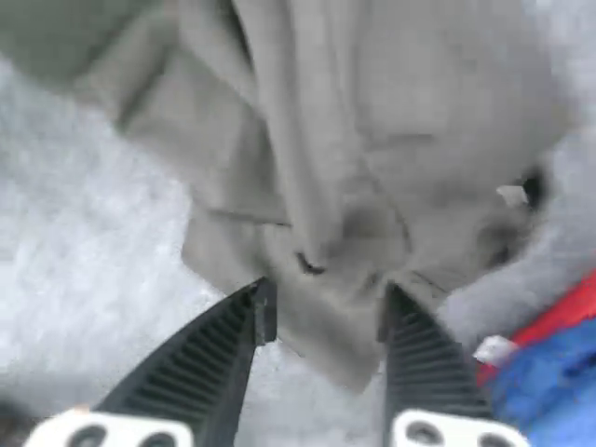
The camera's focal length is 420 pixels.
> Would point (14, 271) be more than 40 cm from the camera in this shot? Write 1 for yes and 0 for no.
0
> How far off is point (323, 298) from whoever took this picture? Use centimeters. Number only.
21.9
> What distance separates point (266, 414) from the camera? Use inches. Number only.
9.9
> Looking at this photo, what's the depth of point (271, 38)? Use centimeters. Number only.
16.6
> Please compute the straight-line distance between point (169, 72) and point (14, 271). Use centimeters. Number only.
13.3
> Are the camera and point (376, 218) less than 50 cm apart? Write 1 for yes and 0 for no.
1
